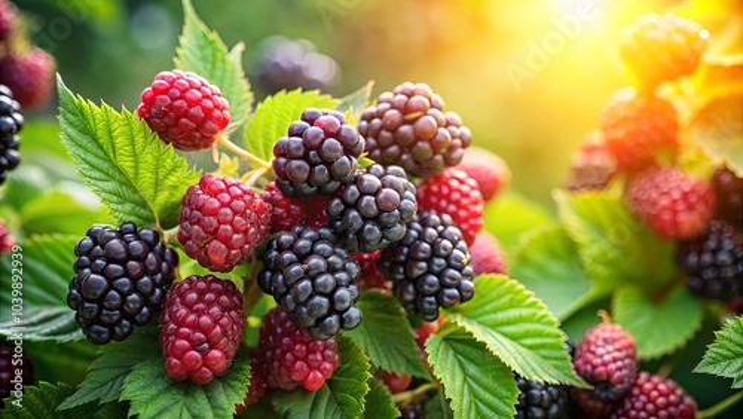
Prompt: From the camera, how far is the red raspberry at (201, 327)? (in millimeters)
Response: 241

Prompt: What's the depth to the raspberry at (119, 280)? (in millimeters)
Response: 243

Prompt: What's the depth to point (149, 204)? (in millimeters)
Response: 257

